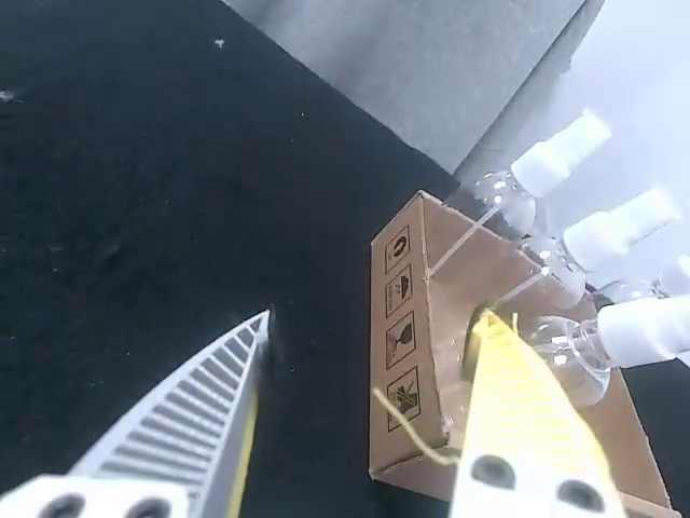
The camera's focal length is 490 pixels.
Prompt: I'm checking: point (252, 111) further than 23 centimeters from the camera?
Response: Yes.

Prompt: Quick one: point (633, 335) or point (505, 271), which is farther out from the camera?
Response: Point (505, 271) is deeper.

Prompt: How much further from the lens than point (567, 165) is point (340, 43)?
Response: Close to 31.4 centimeters.

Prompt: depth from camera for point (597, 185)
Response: Estimated at 76.4 centimeters.

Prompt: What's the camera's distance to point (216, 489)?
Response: Somewhere near 8.1 centimeters.

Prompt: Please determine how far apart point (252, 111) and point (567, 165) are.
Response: Close to 21.6 centimeters.

